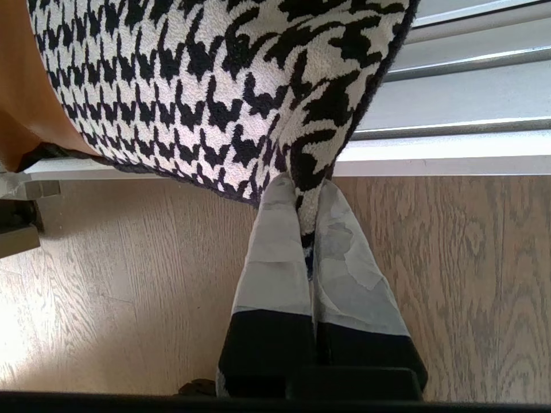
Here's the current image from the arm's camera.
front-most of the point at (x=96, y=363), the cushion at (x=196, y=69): The cushion at (x=196, y=69)
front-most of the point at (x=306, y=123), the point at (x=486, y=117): The point at (x=306, y=123)
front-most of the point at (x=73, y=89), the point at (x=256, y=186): The point at (x=256, y=186)
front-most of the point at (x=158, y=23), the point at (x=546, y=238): The point at (x=158, y=23)
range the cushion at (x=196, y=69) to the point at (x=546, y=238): 30.3cm
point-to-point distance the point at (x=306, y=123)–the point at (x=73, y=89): 17.4cm
